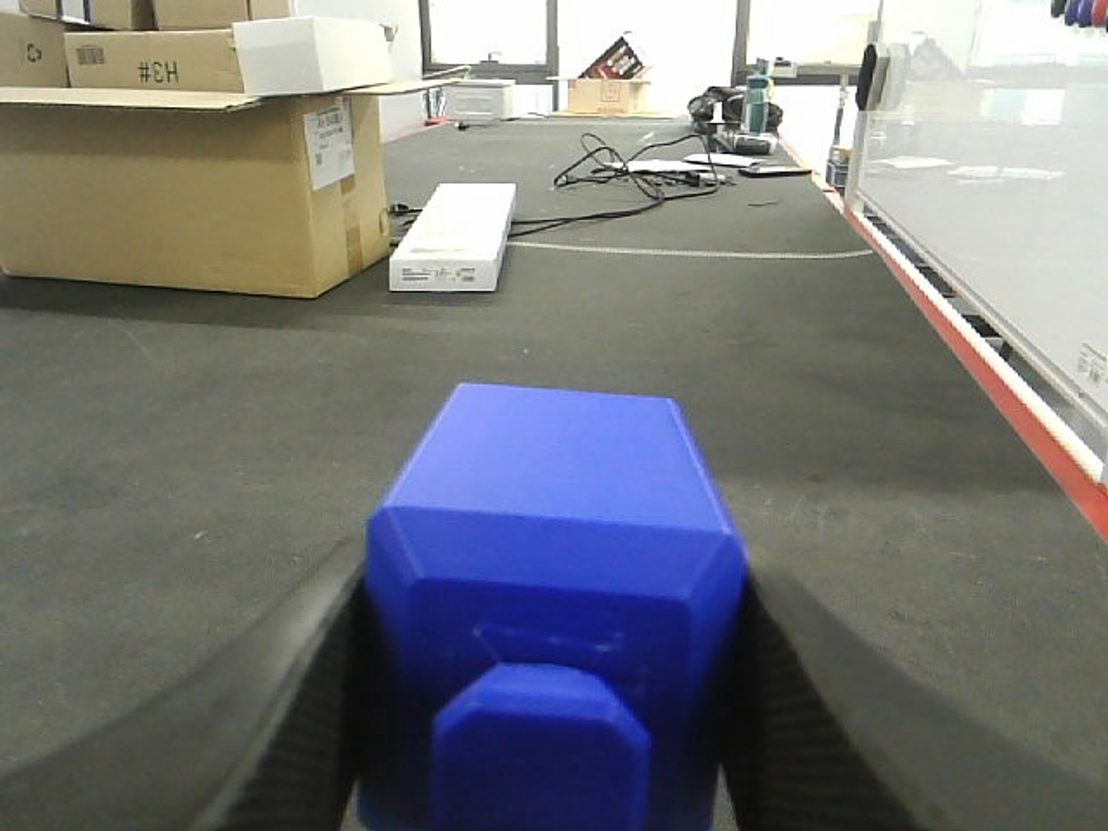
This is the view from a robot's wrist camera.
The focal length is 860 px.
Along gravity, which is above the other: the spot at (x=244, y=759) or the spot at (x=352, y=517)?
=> spot at (x=244, y=759)
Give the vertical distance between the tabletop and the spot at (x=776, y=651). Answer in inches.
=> 10.2
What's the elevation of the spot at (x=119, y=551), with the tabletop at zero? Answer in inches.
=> 0.0
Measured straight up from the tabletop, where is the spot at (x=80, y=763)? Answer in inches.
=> 10.4
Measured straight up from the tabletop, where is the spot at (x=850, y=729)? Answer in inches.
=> 10.4
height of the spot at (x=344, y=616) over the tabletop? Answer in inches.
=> 10.3
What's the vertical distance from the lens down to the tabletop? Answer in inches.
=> 12.7
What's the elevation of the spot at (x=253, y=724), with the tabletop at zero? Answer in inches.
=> 10.5
